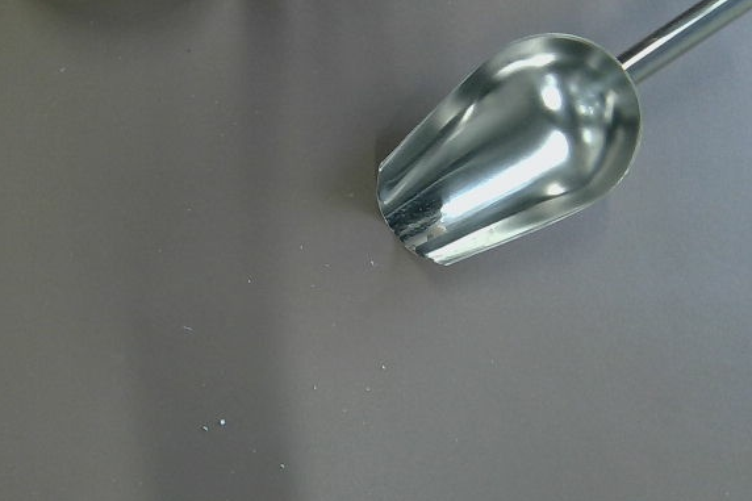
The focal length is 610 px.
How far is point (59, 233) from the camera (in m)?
0.370
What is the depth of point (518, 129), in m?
0.336
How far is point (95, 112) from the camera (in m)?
0.370
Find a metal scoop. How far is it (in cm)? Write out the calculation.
Position in the image: (510, 150)
Opposite edges: (525, 38), (626, 172)
Size in the image = sqrt((626 - 525)^2 + (172 - 38)^2) = 168 px
Actual size ≈ 9.1 cm
Distance = focal length * actual size / size in the image = 610 * 9.1 / 168 = 33.0 cm
